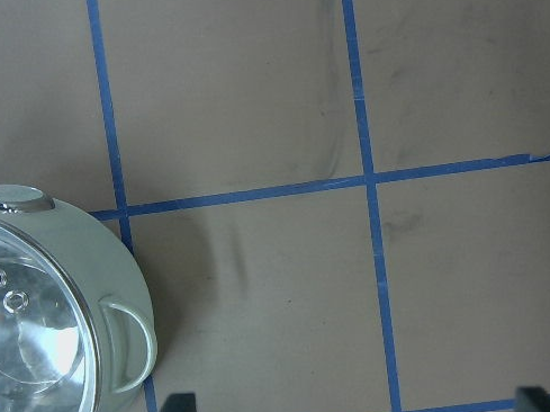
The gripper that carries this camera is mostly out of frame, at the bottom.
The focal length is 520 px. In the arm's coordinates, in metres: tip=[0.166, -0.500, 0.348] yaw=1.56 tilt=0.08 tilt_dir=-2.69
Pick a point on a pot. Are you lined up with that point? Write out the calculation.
Pot: pixel (54, 337)
Where the gripper would land: (339, 260)
Error right in the picture ≈ -0.234 m
Error up in the picture ≈ -0.050 m
Picture right, in the arm's axes = (cos(yaw), sin(yaw)) = (cos(1.56), sin(1.56)) = (0.011, 1.000)
Picture up, in the arm's axes = (-sin(yaw), cos(yaw)) = (-1.000, 0.011)
Move = error right * picture right + error up * picture up = -0.234 * (0.011, 1.000) + (-0.050) * (-1.000, 0.011) = (0.047, -0.235) m
Goal = tip + move = (0.166, -0.500) + (0.047, -0.235) = (0.213, -0.735) m
Length of the move = sqrt(0.047^2 + (-0.235)^2) = 0.240 m
Lined up (within 0.02 m)? 0.240 >= 0.02, so no
